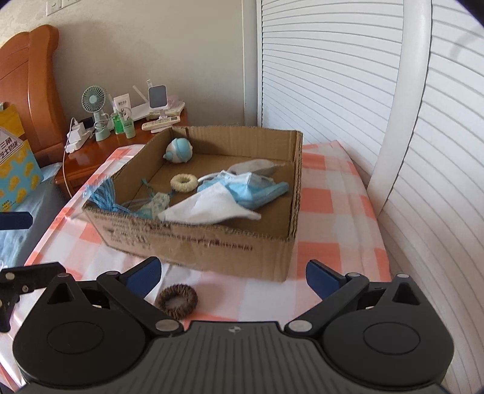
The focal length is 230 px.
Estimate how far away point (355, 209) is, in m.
0.316
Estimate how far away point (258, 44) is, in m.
0.760
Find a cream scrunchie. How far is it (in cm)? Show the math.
Location: (183, 182)
Endpoints: (170, 183), (198, 183)
Size in the image = 198 - 170 = 28 px
Real size ≈ 4.4 cm
Depth = focal length · real size / size in the image = 230 · 4.4 / 28 = 36.1 cm
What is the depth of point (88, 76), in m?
0.698
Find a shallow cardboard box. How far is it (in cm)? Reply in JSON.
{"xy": [212, 252], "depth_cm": 22.1}
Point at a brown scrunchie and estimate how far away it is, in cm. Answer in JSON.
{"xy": [177, 300], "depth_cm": 22.7}
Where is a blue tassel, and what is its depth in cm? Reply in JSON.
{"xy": [104, 197], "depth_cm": 25.6}
